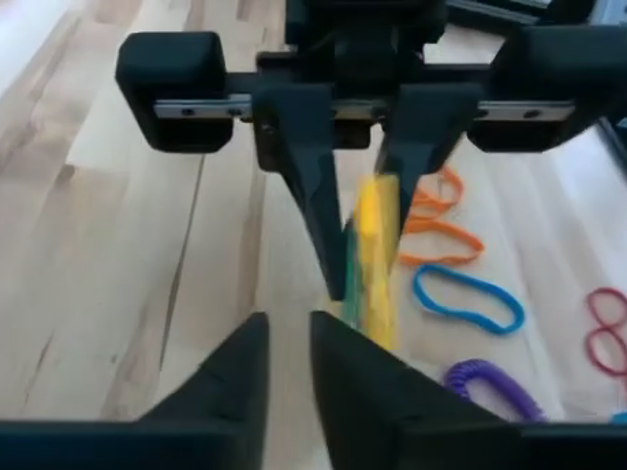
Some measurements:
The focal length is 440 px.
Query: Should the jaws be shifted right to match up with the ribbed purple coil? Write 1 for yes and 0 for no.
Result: 1
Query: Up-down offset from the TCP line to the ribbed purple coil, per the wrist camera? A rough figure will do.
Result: Down by 0.09 m
